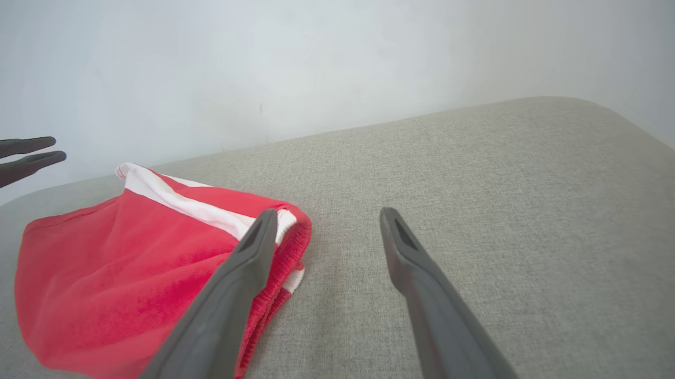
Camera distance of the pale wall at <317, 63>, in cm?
42.1 cm
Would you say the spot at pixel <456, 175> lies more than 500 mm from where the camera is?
no
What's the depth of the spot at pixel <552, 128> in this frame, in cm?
25.9 cm
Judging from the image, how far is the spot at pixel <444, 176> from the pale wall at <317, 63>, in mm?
312 mm
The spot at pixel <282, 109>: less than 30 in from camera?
yes
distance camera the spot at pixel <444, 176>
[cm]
23.0 cm
